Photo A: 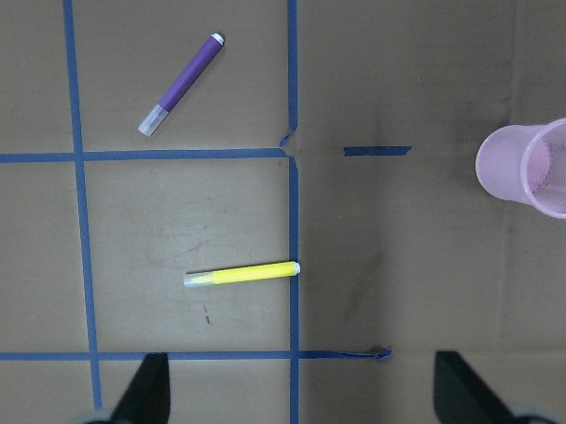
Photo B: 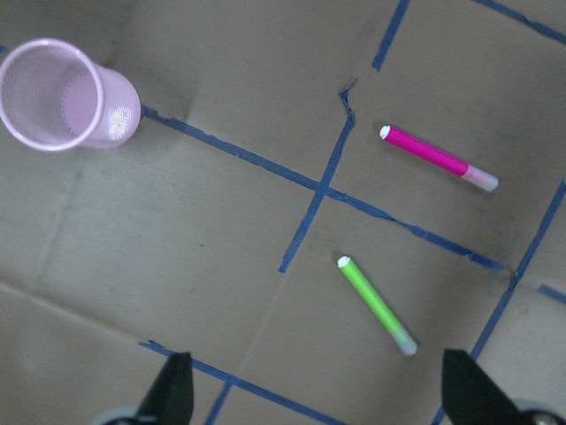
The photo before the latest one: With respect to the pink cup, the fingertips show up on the left side of the frame.
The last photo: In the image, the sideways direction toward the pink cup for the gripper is left.
